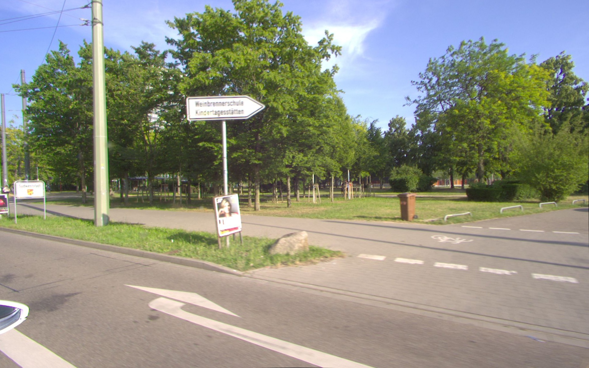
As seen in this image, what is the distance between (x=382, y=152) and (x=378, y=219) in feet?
66.4

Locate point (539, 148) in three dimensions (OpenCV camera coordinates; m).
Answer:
(14.92, -2.42, 18.38)

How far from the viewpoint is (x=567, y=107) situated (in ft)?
108

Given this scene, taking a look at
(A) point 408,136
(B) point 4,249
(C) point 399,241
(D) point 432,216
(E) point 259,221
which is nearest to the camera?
(C) point 399,241

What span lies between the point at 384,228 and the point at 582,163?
16.5 meters

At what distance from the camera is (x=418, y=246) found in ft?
22.1

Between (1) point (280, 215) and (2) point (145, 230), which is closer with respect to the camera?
(2) point (145, 230)

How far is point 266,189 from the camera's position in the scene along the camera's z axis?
5400 cm

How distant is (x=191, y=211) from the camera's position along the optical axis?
49.3ft

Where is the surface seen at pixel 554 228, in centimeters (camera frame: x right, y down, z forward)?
(736, 106, 854)

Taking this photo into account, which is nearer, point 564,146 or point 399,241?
point 399,241

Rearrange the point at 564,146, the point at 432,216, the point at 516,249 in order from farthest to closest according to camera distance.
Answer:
the point at 564,146 → the point at 432,216 → the point at 516,249

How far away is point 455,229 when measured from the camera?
337 inches

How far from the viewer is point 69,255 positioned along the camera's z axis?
705cm

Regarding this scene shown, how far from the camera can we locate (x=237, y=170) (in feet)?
64.0

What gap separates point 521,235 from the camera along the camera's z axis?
7528 millimetres

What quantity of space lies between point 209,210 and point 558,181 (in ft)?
65.8

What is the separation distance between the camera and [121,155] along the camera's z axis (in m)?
21.2

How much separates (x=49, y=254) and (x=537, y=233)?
12.1m

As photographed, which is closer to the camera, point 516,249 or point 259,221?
point 516,249

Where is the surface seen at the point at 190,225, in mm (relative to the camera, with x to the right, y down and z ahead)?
(-3617, 1209, 10487)

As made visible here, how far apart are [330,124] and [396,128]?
39.8 metres

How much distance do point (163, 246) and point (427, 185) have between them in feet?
130
